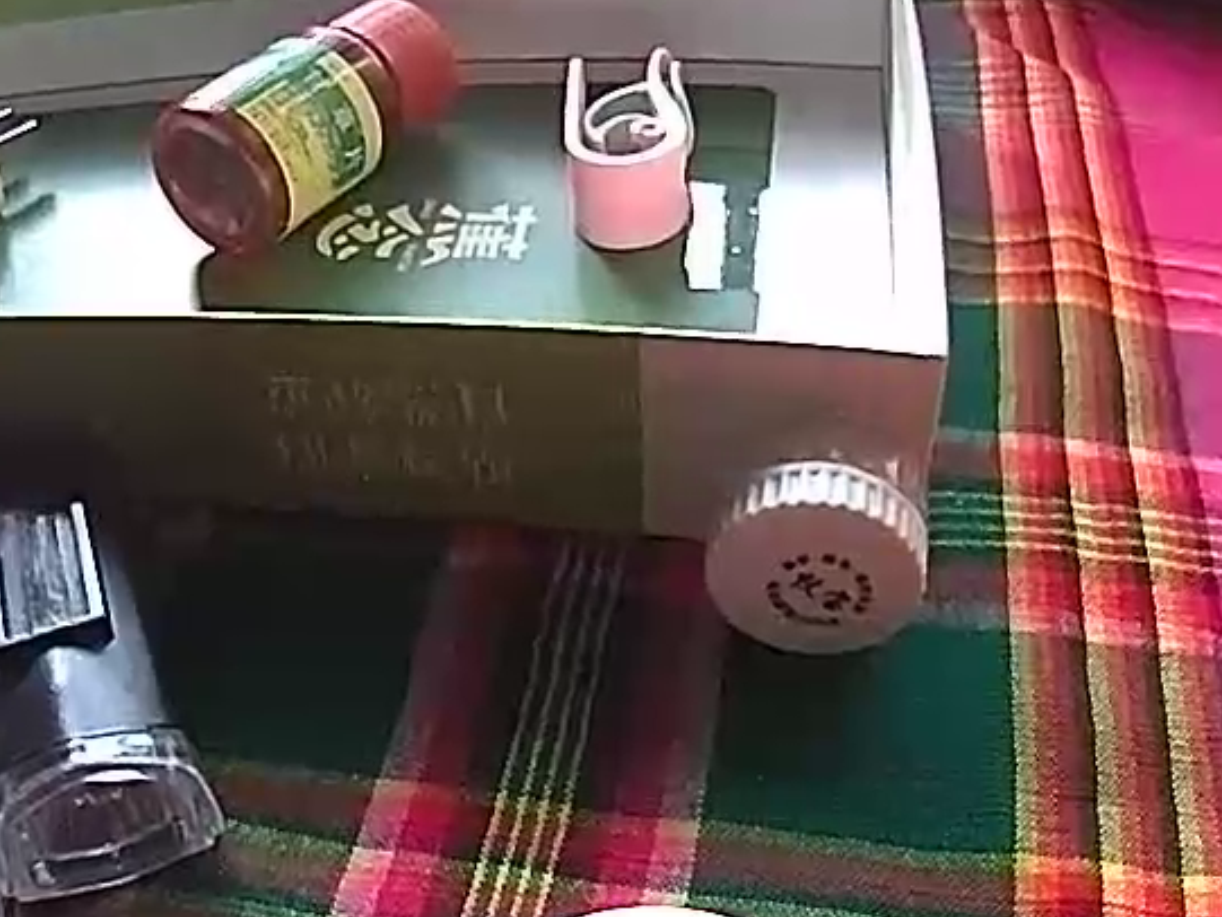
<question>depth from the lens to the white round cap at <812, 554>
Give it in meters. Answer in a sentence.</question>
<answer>The camera sees the white round cap at <812, 554> at a depth of 0.163 meters.</answer>
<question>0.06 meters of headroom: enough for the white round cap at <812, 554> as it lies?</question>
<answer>yes</answer>
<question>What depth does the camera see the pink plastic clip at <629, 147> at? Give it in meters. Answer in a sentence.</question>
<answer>In camera coordinates, the pink plastic clip at <629, 147> has a depth of 0.238 meters.</answer>
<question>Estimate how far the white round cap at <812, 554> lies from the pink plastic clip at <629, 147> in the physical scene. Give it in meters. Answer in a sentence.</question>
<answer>The vector from the pink plastic clip at <629, 147> to the white round cap at <812, 554> has a length of 0.111 meters.</answer>
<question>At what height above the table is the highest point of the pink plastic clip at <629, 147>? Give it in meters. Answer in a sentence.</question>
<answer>The top of the pink plastic clip at <629, 147> is 0.021 meters above the table.</answer>
